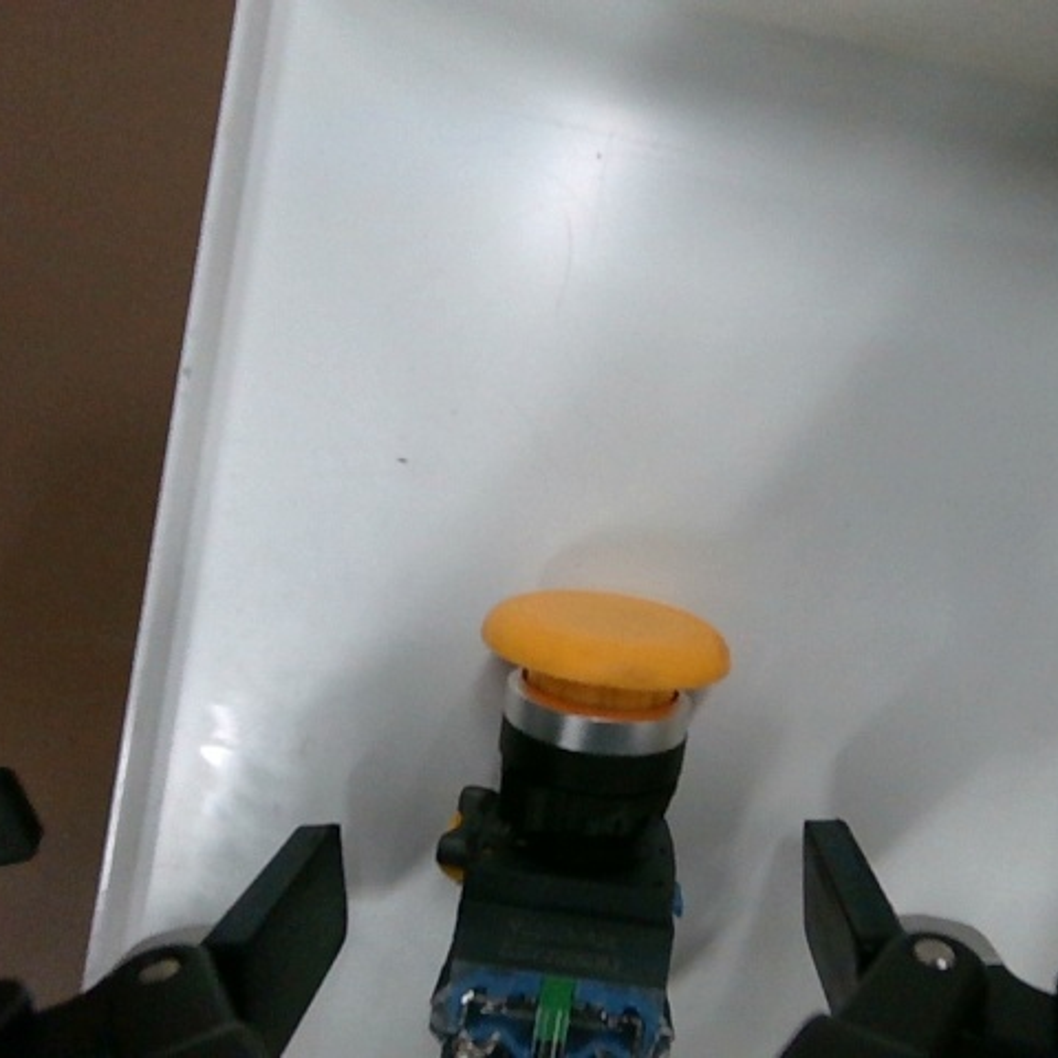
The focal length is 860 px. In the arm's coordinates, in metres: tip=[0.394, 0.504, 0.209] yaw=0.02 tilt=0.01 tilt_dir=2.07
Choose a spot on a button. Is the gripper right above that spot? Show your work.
Button: at (591, 761)
Where the gripper would land: (572, 842)
Offset right in the picture ≈ 0.004 m
Offset up in the picture ≈ 0.018 m
Picture right, in the arm's axes = (cos(yaw), sin(yaw)) = (cos(0.02), sin(0.02)) = (1.000, 0.020)
Picture up, in the arm's axes = (-sin(yaw), cos(yaw)) = (-0.020, 1.000)
Move = offset right * picture right + offset up * picture up = 0.004 * (1.000, 0.020) + 0.018 * (-0.020, 1.000) = (0.004, 0.018) m
Target = tip + move = (0.394, 0.504) + (0.004, 0.018) = (0.398, 0.522) m
Distance to move = sqrt(0.004^2 + 0.018^2) = 0.018 m
Lined up (within 0.02 m)? 0.018 < 0.02, so yes
